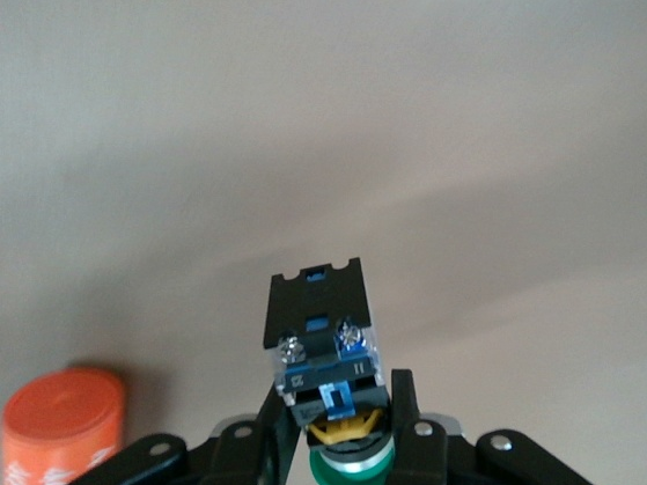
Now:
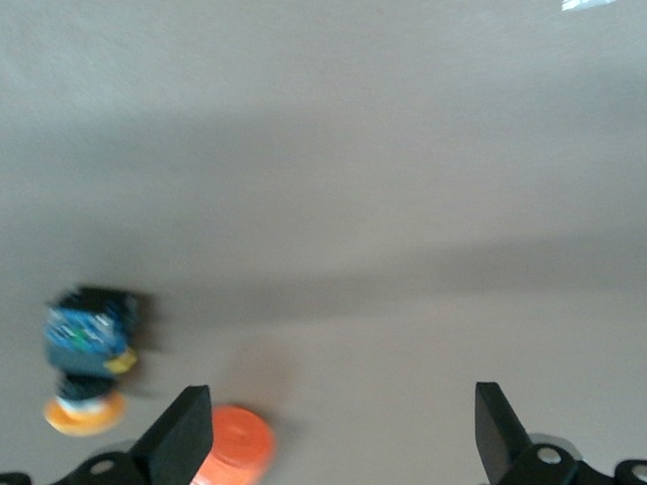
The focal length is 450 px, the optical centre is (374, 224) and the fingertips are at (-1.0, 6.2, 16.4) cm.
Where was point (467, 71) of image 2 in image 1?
out of view
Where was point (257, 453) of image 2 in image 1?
[96, 414]
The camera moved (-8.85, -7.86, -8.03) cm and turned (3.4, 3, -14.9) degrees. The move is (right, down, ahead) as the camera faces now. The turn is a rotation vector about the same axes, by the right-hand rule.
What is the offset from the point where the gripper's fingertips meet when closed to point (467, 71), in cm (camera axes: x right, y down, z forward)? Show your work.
Same point in image 1: out of view, so can't triangulate
Depth ≈ 23.0 cm
Right of the camera = (x - centre x) * depth / focal length = (467 - 374) * 23.0 / 450 = 4.8 cm
Down from the camera = (y - centre y) * depth / focal length = (71 - 224) * 23.0 / 450 = -7.8 cm
Offset = (right, down, depth) - fingertips = (4.8, -7.8, 23.0) - (-1.0, 6.2, 16.4) = (5.8, -14.0, 6.6) cm
Would the fingertips close on that exact spot? no
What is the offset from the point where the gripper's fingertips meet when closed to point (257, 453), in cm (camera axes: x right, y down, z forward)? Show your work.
Same point in image 1: (96, 414)
Lens distortion: small
Corrected for the turn = (96, 414) rotated by (-3.4, -3, 14.9) degrees = (9, 367)
Disparity in x = 9 - 257 = -248 px
Pixels from centre = 9 - 374 = -365 px
Depth = (focal length * move right - pixels from centre * move ahead) / disparity = (450 * (-8.85) - (-365) * (-8.03)) / (-248) = (-3982.5 - 2930.95) / (-248) = -6913.45 / (-248) = 27.9 cm
Right of the camera = (x - centre x) * depth / focal length = (257 - 374) * 27.9 / 450 = -7.3 cm
Down from the camera = (y - centre y) * depth / focal length = (453 - 224) * 27.9 / 450 = 14.2 cm
Offset = (right, down, depth) - fingertips = (-7.3, 14.2, 27.9) - (-1.0, 6.2, 16.4) = (-6.3, 8.0, 11.5) cm
Would the fingertips close on that exact spot? no
